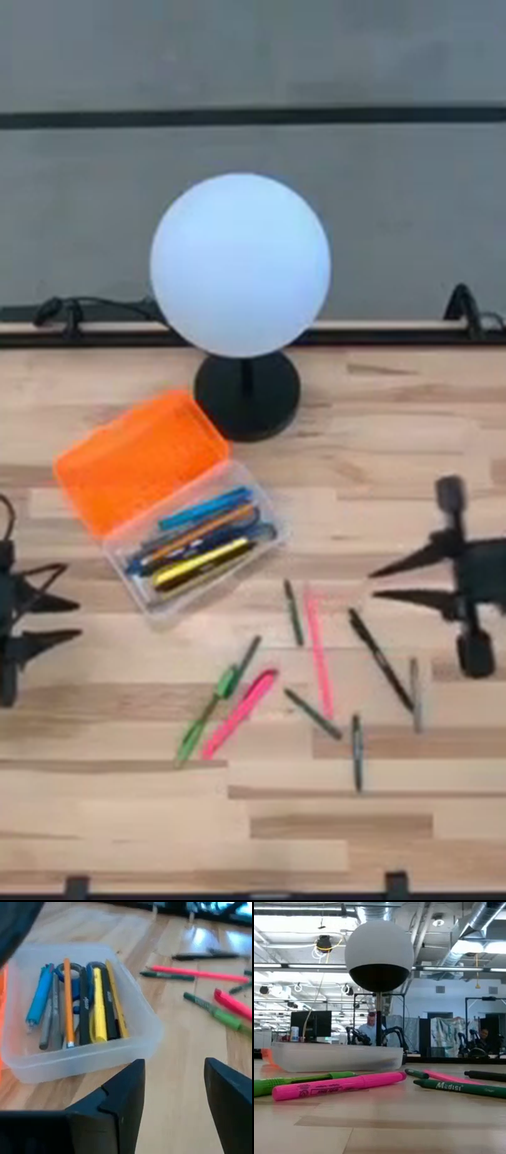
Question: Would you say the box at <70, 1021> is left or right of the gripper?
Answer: My answer: left.

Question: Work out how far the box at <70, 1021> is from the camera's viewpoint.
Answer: The depth is 22.8 cm.

